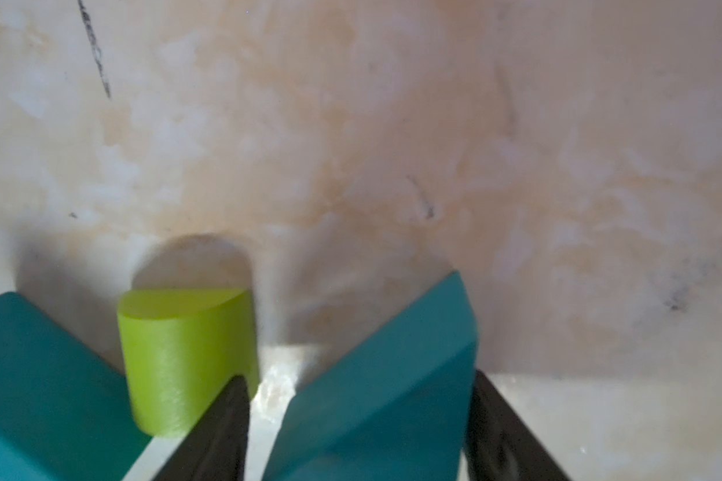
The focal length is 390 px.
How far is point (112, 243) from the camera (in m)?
0.109
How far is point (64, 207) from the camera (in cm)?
10.9
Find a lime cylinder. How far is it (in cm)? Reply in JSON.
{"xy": [189, 331], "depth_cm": 9.3}
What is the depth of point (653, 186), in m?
0.092
